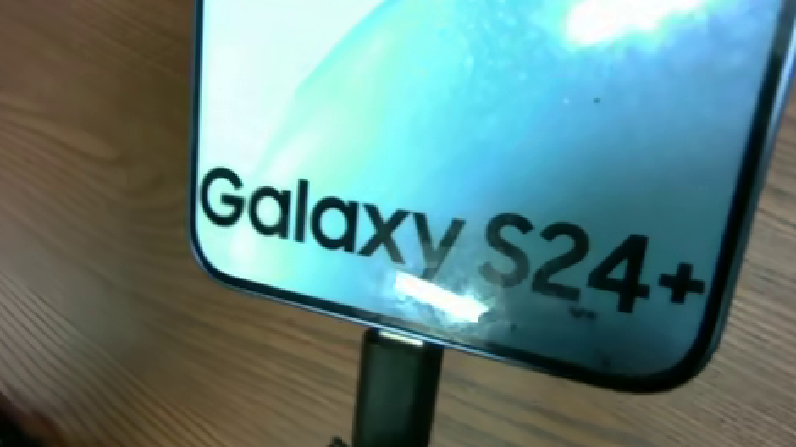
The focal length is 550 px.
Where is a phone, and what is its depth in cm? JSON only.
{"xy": [485, 132], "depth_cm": 6.8}
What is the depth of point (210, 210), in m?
0.083
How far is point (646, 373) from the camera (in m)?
0.067
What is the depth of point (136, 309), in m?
0.359
